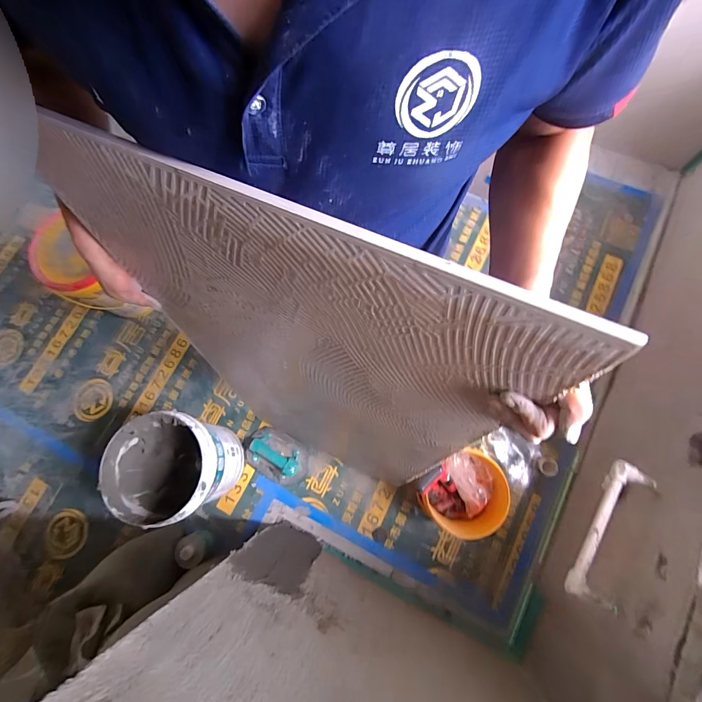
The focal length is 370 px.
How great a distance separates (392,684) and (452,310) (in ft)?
2.493

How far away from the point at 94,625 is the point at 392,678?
796 mm

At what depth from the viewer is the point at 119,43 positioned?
0.198 metres

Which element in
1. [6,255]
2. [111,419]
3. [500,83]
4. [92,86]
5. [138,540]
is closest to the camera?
[500,83]

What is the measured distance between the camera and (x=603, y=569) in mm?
903

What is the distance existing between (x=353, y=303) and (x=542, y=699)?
46.56 inches

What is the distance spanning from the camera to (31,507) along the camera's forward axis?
1376 mm

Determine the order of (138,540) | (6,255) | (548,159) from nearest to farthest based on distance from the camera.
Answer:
1. (548,159)
2. (138,540)
3. (6,255)

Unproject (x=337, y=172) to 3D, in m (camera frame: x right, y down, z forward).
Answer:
(-0.009, -0.122, 0.250)

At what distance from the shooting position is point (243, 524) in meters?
1.297

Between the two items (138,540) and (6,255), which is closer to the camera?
(138,540)

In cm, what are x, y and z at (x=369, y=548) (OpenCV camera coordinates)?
(6.5, 69.1, 127.6)

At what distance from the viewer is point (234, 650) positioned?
22.80 inches

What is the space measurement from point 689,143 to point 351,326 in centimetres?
166.0

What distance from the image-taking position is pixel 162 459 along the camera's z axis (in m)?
1.259

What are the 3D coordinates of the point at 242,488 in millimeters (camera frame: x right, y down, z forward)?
(-397, 503, 1335)

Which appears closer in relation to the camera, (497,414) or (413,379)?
(497,414)

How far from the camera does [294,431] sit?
134.5 centimetres

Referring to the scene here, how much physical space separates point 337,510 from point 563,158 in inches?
48.94

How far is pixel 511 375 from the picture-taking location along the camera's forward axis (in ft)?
1.026

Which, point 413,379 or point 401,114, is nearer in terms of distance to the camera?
point 401,114

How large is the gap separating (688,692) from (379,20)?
1.068 m

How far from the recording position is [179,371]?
147.8 centimetres
